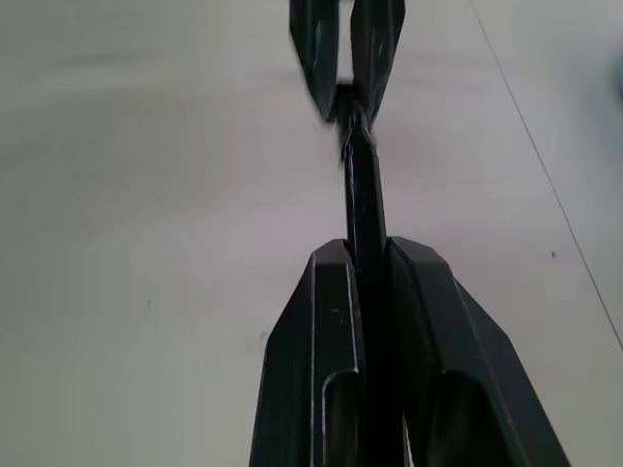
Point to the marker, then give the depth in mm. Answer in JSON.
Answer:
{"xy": [362, 198], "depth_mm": 98}

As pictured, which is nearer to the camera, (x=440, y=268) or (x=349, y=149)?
(x=440, y=268)

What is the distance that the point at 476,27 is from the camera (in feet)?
1.15

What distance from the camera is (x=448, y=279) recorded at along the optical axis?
71 mm

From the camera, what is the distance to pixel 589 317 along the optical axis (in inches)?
9.86

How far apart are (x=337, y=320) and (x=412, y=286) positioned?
15mm

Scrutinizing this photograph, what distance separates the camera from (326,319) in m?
0.06

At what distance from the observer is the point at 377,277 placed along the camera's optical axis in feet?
0.28

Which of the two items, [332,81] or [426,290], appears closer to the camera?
[426,290]

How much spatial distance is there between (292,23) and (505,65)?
0.28m

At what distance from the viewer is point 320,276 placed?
73 mm

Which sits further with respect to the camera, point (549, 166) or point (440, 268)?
point (549, 166)

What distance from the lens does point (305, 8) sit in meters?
0.12

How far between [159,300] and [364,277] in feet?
0.49

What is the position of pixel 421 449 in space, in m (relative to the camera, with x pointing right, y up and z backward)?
(0.017, -0.033, -0.062)

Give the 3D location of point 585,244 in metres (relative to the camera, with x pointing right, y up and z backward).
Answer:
(0.185, -0.007, -0.276)

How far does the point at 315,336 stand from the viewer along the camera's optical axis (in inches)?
2.43

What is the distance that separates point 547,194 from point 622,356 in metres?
0.11
